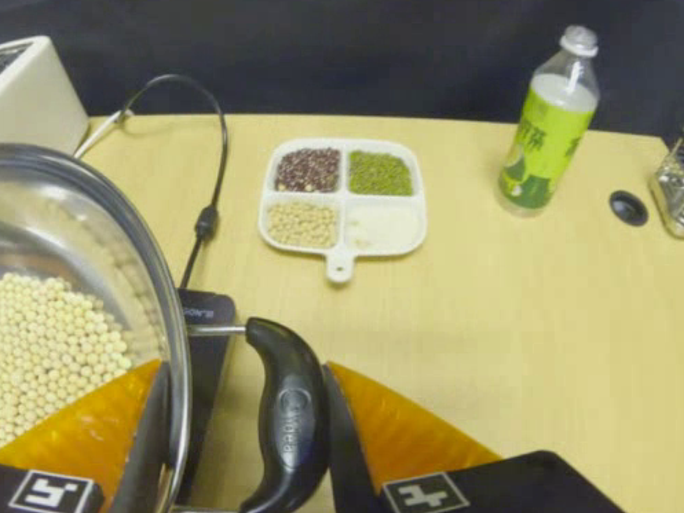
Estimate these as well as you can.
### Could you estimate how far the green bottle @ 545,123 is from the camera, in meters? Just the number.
0.352

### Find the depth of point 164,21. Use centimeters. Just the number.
51.6

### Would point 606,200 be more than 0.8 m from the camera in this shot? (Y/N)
N

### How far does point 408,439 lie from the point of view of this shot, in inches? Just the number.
4.1

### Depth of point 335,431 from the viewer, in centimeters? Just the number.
11.7

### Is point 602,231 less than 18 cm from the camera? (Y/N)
N

